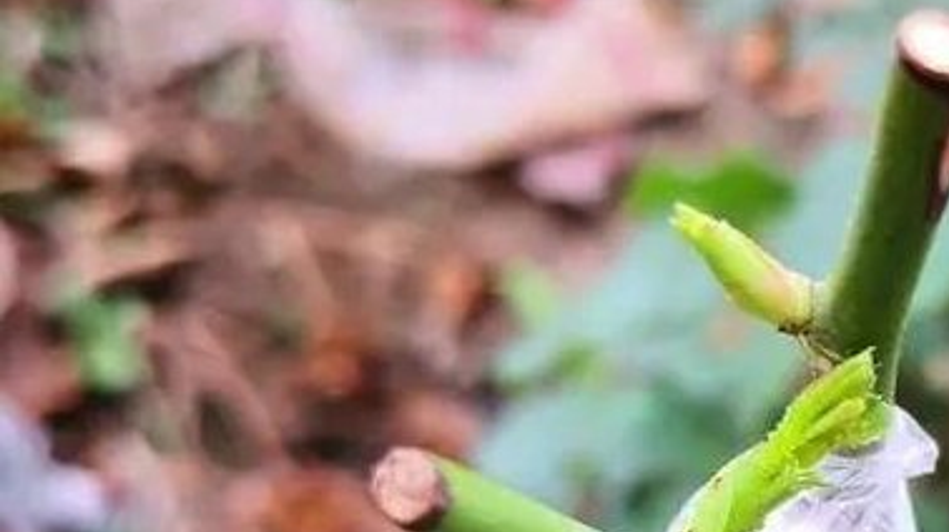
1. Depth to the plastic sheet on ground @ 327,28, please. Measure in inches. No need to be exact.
Close to 36 in.
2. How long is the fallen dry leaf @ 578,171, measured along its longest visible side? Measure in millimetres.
I'd put the fallen dry leaf @ 578,171 at 32 mm.
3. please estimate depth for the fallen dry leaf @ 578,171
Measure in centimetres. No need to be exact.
Looks like 89 cm.
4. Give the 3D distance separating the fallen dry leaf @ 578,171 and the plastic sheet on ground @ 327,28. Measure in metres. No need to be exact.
About 0.08 m apart.
